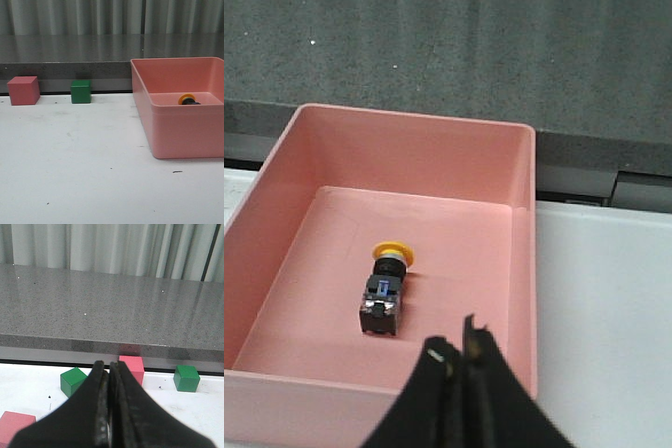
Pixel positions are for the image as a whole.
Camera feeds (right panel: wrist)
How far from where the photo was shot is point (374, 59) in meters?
0.674

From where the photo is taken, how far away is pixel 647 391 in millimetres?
459

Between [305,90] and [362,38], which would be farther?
[362,38]

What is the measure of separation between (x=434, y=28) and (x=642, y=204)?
357 mm

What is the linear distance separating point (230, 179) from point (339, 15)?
28.2 cm

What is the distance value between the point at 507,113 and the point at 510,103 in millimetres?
22

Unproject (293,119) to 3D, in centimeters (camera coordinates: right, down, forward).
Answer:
(-15.0, -10.1, 54.8)

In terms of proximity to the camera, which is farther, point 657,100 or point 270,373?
point 657,100

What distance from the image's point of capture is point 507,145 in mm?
571

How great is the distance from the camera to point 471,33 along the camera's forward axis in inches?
29.32

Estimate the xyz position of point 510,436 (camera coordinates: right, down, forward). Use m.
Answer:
(0.008, 0.028, 0.076)

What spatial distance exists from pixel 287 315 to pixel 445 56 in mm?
372

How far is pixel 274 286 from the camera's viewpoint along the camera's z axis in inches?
20.33

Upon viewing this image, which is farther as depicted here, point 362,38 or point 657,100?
point 362,38

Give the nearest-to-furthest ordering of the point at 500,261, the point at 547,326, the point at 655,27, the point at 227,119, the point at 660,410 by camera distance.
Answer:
the point at 660,410 < the point at 547,326 < the point at 500,261 < the point at 227,119 < the point at 655,27

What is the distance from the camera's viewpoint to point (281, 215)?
1.746 feet

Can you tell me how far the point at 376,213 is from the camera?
599mm

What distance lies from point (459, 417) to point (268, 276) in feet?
1.472

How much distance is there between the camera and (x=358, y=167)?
0.608 m

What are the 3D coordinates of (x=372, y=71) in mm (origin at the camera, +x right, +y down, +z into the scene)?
(-87, -175, 651)

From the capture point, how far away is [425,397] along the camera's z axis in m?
0.087

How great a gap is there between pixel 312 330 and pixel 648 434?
0.921 ft

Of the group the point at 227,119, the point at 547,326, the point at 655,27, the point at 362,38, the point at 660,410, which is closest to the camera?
the point at 660,410
